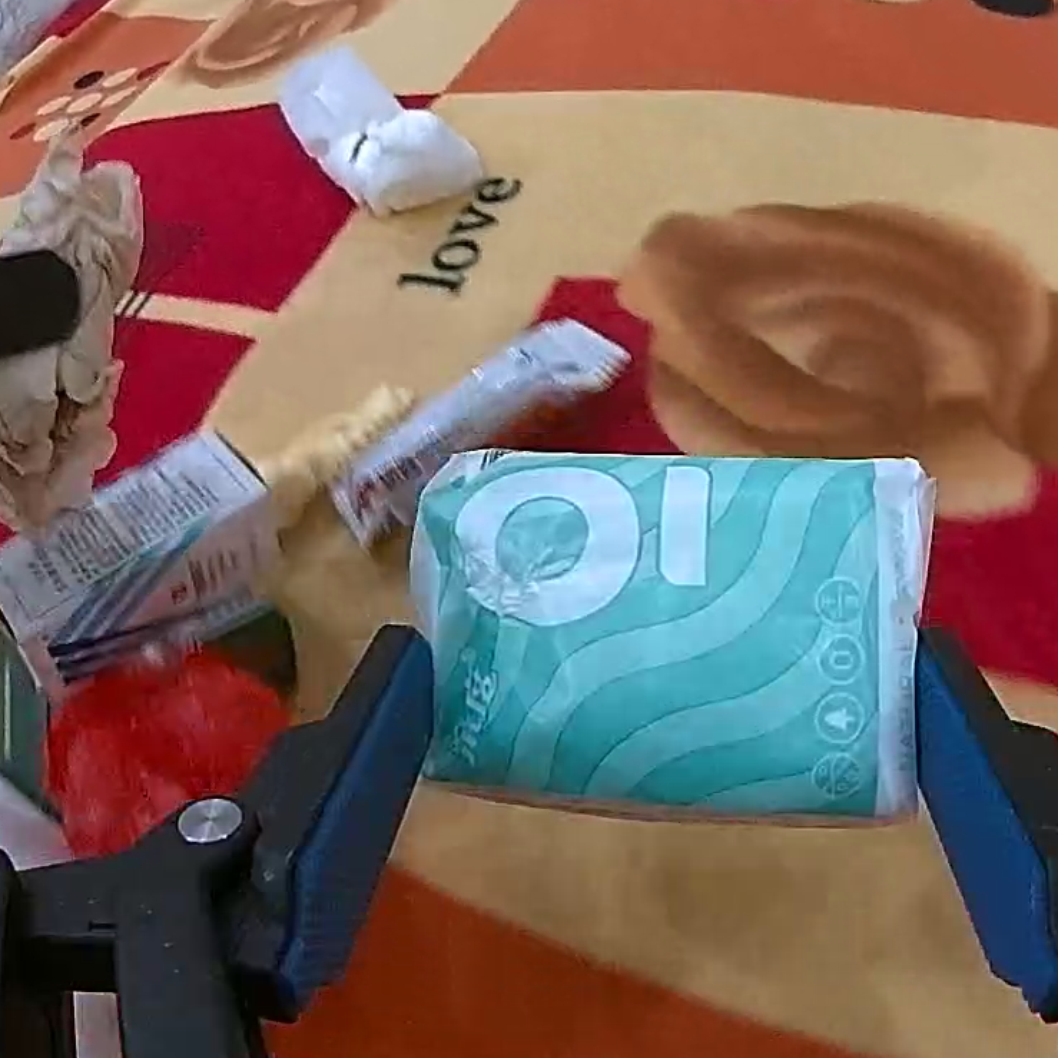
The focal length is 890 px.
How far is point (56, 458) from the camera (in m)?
0.140
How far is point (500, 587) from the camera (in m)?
0.107
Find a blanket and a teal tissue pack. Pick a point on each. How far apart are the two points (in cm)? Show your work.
Blanket: at (931, 90), depth ~ 28.2 cm
Teal tissue pack: at (675, 622), depth ~ 10.3 cm
Gap in the image plane ~ 16.8 cm
Depth gap = 28.2 - 10.3 = 17.9 cm
Total distance = sqrt(gap in the image plane**2 + depth gap**2) = sqrt(16.8**2 + 17.9**2) = 24.5 cm
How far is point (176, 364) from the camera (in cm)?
28.5
